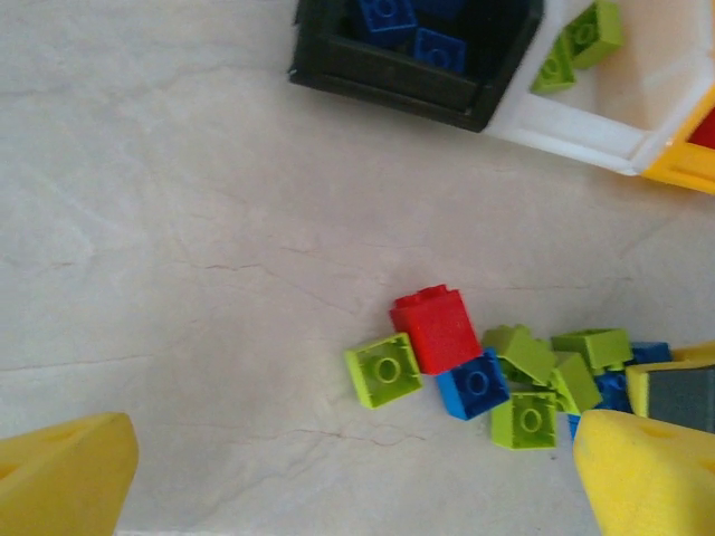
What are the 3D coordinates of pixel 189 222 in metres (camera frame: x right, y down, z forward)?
(-0.086, -0.025, 0.234)

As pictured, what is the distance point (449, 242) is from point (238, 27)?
0.182 m

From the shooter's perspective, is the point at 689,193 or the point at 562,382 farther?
the point at 689,193

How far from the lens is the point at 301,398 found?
237 millimetres

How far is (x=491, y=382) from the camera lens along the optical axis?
0.250 meters

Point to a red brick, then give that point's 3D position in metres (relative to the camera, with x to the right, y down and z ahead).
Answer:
(438, 327), at (0.046, 0.031, 0.232)

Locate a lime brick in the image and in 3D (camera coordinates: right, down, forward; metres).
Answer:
(383, 370), at (0.018, 0.054, 0.236)

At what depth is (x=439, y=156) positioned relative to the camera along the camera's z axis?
28.5 cm

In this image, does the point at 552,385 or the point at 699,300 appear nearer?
the point at 552,385

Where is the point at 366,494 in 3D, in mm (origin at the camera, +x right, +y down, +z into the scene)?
(9, 124, 240)

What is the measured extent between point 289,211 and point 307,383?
9.7 cm

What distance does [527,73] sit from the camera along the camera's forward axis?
0.243 m

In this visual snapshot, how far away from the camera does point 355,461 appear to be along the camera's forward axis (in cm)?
24.0

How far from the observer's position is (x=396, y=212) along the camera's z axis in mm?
270

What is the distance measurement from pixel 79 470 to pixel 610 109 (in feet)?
1.200

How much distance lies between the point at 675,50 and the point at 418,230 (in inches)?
7.70

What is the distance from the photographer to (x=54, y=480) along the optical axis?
69 mm

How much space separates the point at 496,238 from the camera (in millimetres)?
288

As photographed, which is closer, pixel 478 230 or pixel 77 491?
pixel 77 491
